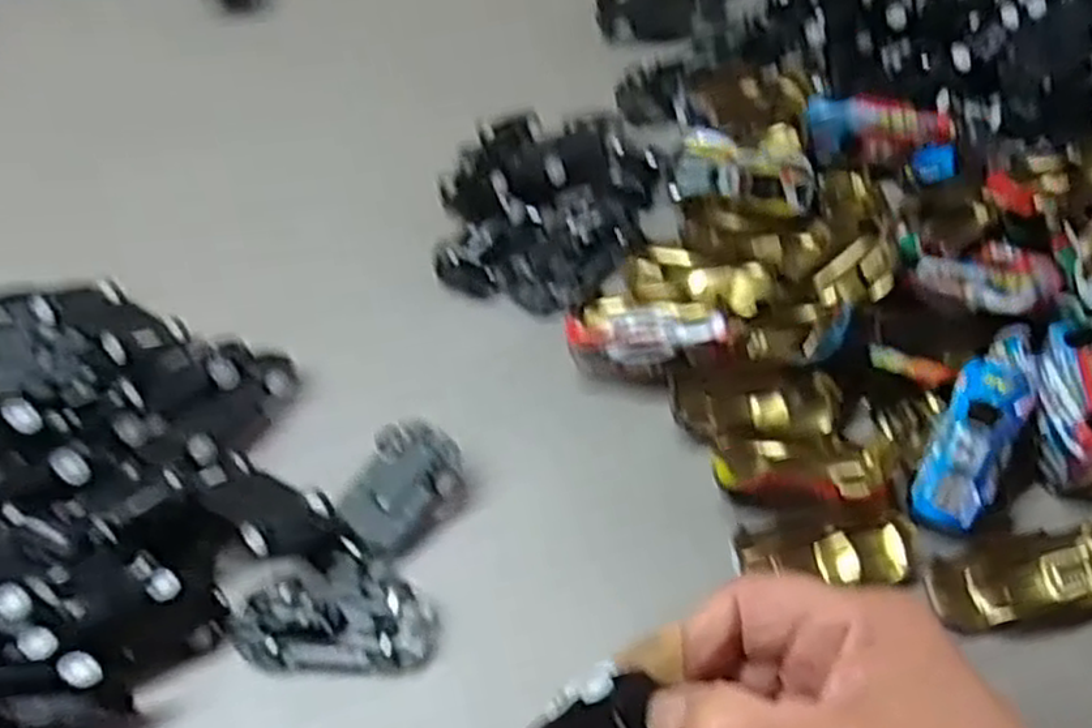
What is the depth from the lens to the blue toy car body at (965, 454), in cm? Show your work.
Opposite edges: (1021, 348), (939, 533)
Real size across the view: about 7.3 cm
Apparent size = sqrt((1021 - 939)^2 + (533 - 348)^2) = 202 px
Focal length: about 980 px
Distance = focal length * real size / apparent size = 980 * 7.3 / 202 = 35.4 cm
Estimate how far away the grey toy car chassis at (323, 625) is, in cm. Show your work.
Opposite edges: (229, 623), (441, 623)
Real size across the view: about 7.2 cm
Apparent size = 441 - 229 = 212 px
Distance = focal length * real size / apparent size = 980 * 7.2 / 212 = 33.3 cm
